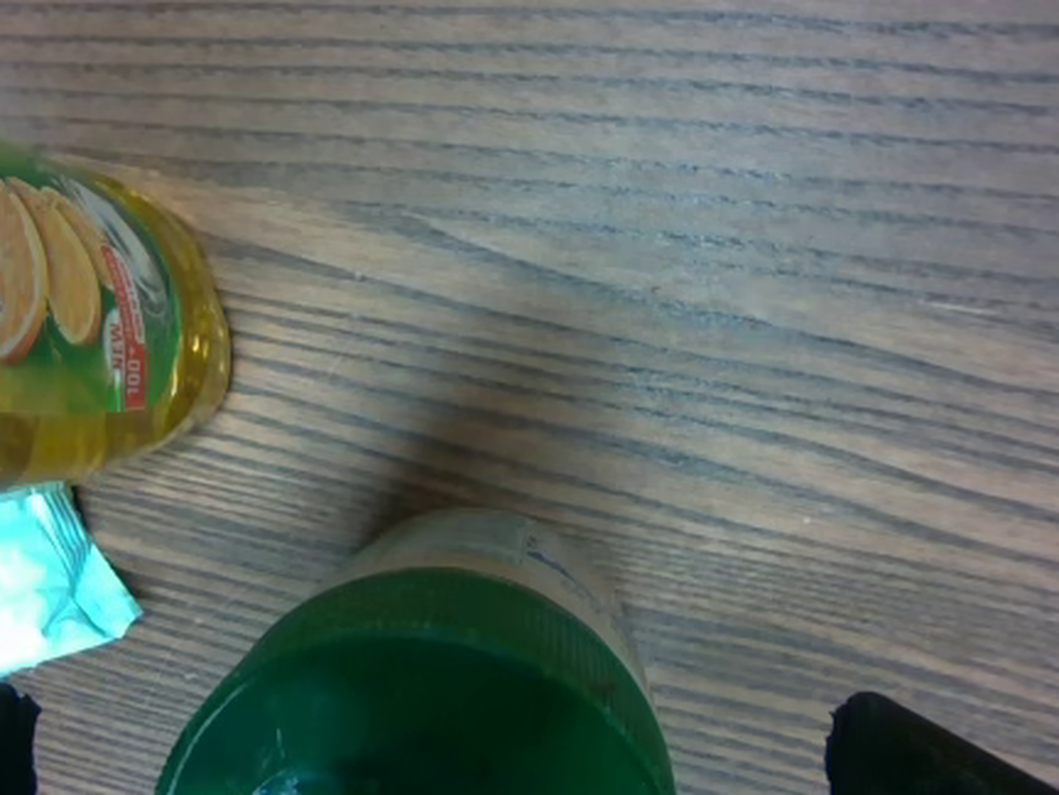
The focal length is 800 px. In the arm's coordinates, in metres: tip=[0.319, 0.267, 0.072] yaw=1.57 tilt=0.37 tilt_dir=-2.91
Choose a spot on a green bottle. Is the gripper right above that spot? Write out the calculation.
Green bottle: pixel (408, 734)
Where the gripper would land: (449, 730)
Offset right in the picture ~ -0.004 m
Offset up in the picture ~ 0.003 m
Picture right, in the arm's axes = (cos(yaw), sin(yaw)) = (cos(1.57), sin(1.57)) = (0.001, 1.000)
Picture up, in the arm's axes = (-sin(yaw), cos(yaw)) = (-1.000, 0.001)
Move = offset right * picture right + offset up * picture up = -0.004 * (0.001, 1.000) + 0.003 * (-1.000, 0.001) = (-0.003, -0.004) m
New position = tip + move = (0.319, 0.267) + (-0.003, -0.004) = (0.316, 0.263) m
Distance to move = sqrt((-0.003)**2 + (-0.004)**2) = 0.005 m
Lined up (within 0.02 m)? 0.005 < 0.02, so yes
